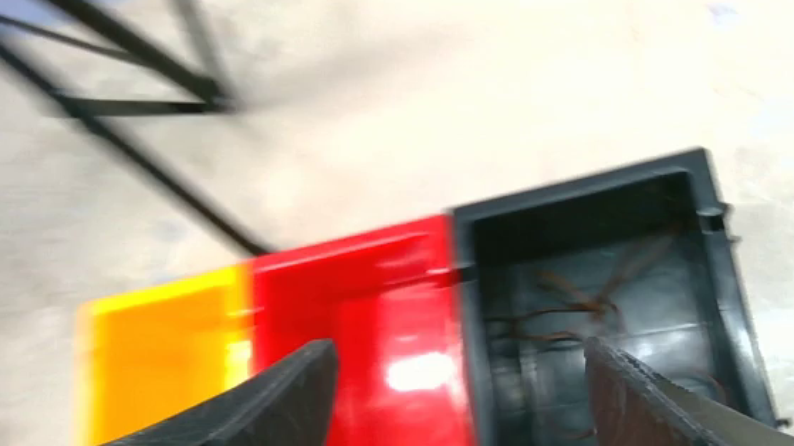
I need to move sideways to line up with the black bin near 539,250, and the move is 4.4 cm to the right.
The camera sees the black bin near 539,250 at a depth of 31.4 cm.
Only counting the approach direction, the yellow bin near 162,347 is forward of the fingertip plane by 12.7 cm.
